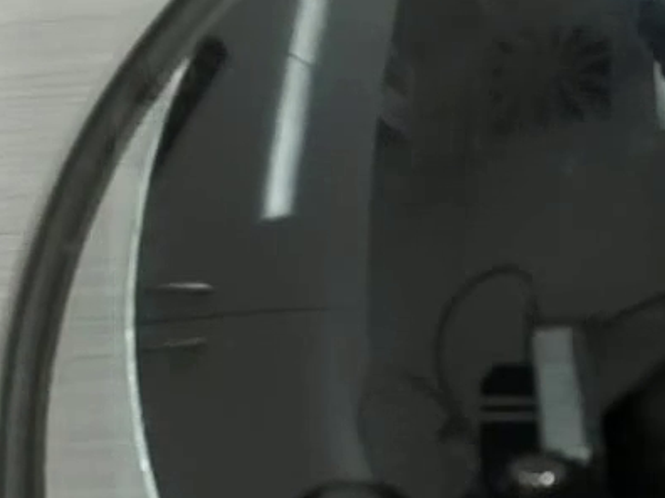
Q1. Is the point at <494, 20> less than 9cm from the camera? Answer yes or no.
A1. no

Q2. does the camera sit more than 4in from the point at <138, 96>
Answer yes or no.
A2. yes

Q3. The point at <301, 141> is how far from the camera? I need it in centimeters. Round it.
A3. 22cm

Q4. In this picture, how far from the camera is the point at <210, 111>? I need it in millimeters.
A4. 224mm

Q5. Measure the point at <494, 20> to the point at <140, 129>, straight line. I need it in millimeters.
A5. 66mm

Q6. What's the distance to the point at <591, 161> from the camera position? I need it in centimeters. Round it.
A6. 21cm

